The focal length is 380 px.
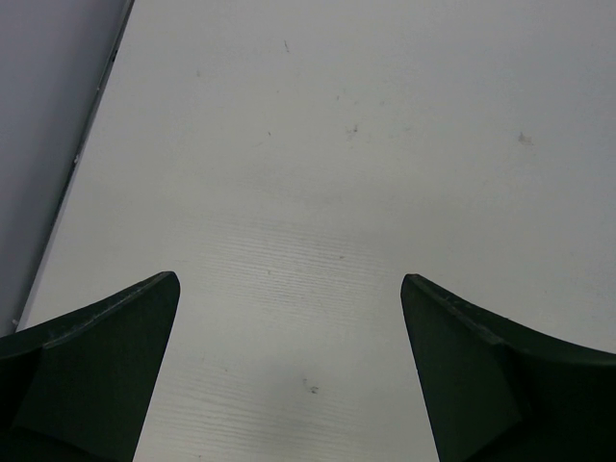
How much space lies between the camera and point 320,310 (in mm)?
368

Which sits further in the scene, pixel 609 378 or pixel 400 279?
pixel 400 279

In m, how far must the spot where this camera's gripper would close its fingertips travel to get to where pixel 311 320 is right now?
0.226

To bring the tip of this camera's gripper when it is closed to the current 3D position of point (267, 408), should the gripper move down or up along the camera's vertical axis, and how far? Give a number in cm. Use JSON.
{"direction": "down", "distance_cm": 14.1}

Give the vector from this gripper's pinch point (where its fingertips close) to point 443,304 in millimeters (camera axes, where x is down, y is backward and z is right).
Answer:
(2, 41, 46)

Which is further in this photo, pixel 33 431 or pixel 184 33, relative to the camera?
pixel 184 33

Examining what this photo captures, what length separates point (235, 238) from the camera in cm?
38.4

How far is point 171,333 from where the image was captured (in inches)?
14.13

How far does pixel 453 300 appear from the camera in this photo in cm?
11.0

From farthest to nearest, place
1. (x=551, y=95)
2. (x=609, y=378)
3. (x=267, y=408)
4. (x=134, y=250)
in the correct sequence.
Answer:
1. (x=551, y=95)
2. (x=134, y=250)
3. (x=267, y=408)
4. (x=609, y=378)

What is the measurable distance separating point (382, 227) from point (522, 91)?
24.1cm

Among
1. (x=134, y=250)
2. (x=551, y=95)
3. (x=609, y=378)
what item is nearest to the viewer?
(x=609, y=378)

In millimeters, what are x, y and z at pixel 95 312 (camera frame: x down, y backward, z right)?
(20, -98, -55)

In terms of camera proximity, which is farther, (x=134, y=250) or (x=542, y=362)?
(x=134, y=250)

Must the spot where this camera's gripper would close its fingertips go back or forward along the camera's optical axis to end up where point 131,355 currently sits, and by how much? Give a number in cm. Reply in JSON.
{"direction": "back", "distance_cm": 4.1}

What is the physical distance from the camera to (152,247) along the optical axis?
379mm

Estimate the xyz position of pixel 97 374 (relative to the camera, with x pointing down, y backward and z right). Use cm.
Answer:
(3.4, -9.1, -5.0)

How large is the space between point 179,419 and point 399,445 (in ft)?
0.666

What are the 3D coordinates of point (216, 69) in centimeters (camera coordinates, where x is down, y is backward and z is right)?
(-19.4, -43.1, -10.1)

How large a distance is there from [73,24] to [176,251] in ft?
0.926

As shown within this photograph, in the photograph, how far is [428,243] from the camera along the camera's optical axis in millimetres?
388

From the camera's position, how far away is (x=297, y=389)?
1.150ft

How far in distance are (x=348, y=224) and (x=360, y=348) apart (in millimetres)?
124

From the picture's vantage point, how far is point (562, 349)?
74 mm

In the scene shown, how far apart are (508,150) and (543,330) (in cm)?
19.6

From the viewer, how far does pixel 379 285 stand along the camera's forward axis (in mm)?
376

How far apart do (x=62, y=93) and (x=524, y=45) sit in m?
0.542
